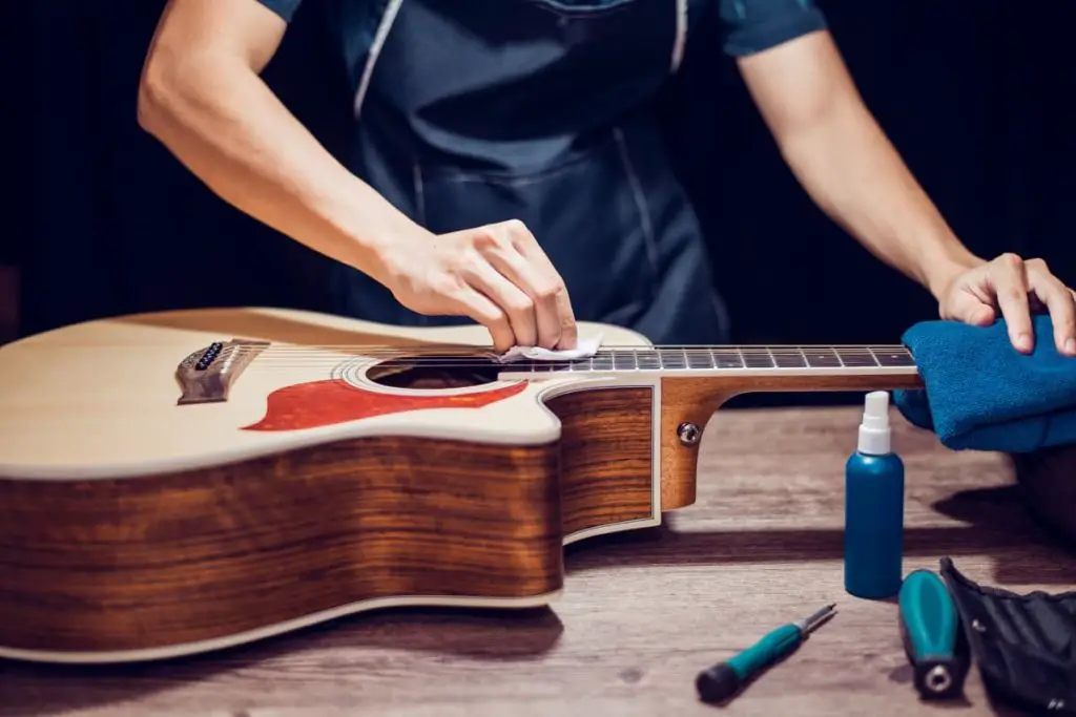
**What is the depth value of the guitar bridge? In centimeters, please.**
117.7 cm

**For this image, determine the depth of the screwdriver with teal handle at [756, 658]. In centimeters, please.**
98.7 cm

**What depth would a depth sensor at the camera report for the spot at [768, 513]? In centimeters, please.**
120.8 cm

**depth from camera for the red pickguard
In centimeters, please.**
109.8 cm

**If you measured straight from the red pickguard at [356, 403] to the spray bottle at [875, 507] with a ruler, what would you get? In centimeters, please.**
36.1 cm

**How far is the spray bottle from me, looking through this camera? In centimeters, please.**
106.6 cm

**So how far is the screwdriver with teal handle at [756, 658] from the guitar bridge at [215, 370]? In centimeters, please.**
45.6 cm

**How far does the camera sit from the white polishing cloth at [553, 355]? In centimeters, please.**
118.5 cm

